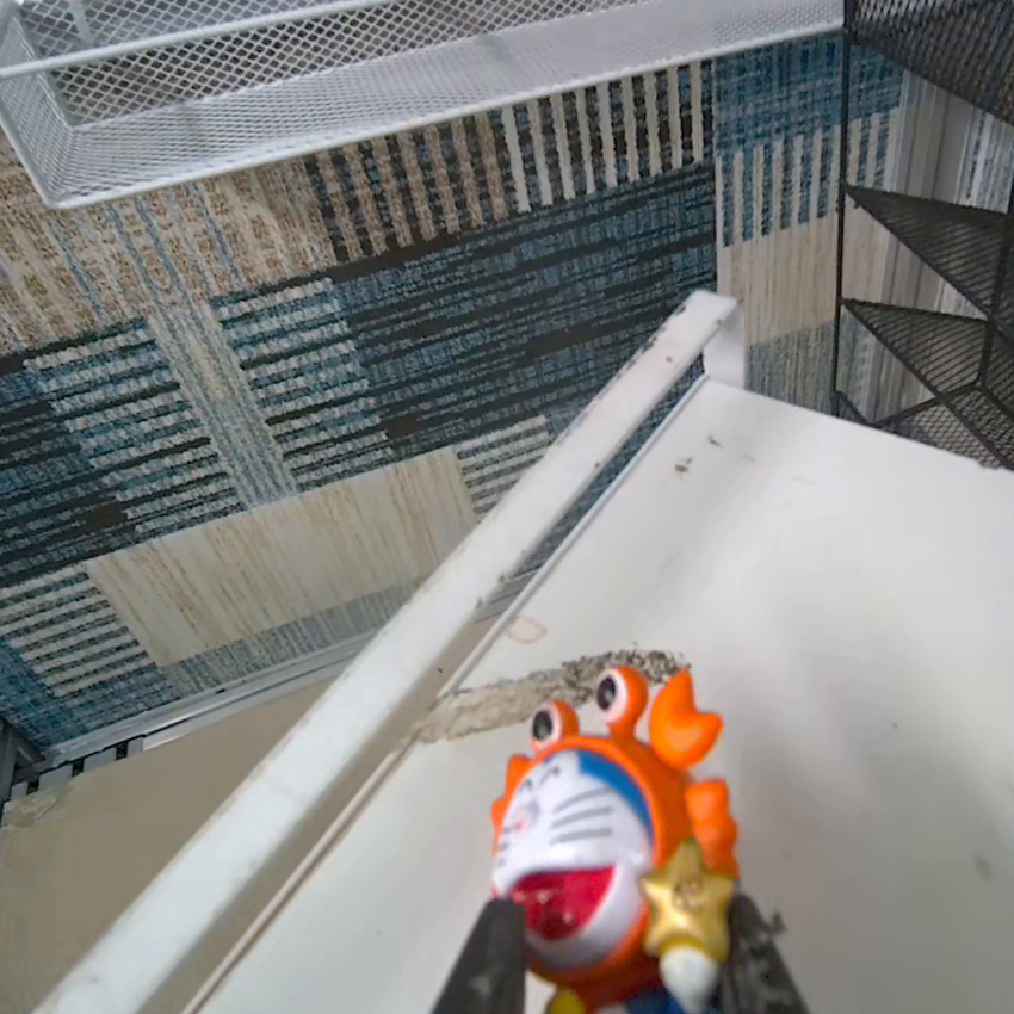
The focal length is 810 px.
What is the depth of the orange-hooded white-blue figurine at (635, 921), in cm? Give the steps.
Real size ≈ 2.2 cm
Opposite edges: (527, 929), (724, 915)
Size in pixels = √((724 − 527)² + (929 − 915)²) = 197 px
Distance from the camera = focal length × real size / size in pixels = 810 × 2.2 / 197 = 9.0 cm
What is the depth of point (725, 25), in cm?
39.7
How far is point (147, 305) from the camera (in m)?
0.45
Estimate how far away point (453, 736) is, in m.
0.15
